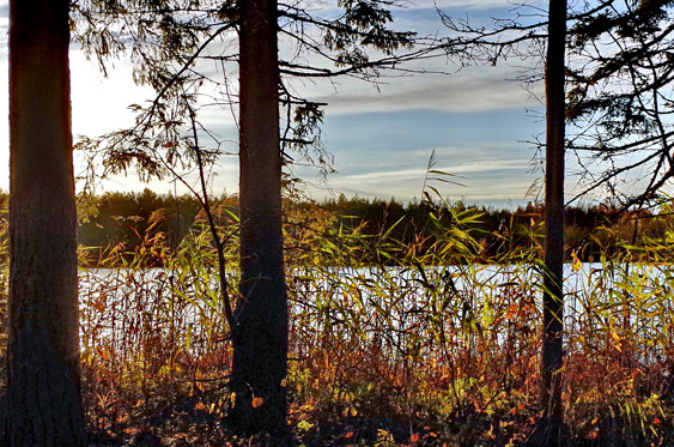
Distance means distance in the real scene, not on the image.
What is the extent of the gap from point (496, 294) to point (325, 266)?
5.70 ft

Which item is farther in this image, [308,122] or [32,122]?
[308,122]

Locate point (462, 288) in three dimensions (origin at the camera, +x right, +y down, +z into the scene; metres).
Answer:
(1.15, 0.58, 7.71)

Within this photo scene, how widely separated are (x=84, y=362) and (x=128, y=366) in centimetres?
43

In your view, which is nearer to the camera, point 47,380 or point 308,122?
point 47,380

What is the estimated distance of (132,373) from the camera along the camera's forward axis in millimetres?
9128

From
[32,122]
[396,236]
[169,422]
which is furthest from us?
[396,236]

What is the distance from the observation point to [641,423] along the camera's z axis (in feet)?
22.9

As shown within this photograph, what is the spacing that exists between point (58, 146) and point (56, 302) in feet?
3.62

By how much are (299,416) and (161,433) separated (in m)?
1.13

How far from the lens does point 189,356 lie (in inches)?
356

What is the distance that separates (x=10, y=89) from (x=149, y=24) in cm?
195

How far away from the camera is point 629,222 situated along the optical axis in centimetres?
903

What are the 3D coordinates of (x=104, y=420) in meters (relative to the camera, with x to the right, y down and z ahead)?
(-1.93, 1.64, 7.53)

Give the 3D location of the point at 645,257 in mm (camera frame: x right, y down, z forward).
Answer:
(3047, 332, 8204)

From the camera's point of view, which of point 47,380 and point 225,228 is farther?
point 225,228

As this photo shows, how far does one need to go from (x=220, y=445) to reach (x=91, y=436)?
3.39 ft

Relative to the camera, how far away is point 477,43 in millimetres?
7869

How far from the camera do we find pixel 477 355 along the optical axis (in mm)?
7847

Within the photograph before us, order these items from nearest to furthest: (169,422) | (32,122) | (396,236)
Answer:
(32,122)
(169,422)
(396,236)

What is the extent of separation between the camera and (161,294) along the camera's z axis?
9.00 meters

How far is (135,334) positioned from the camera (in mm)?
9239

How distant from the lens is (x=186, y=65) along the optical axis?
7628 millimetres
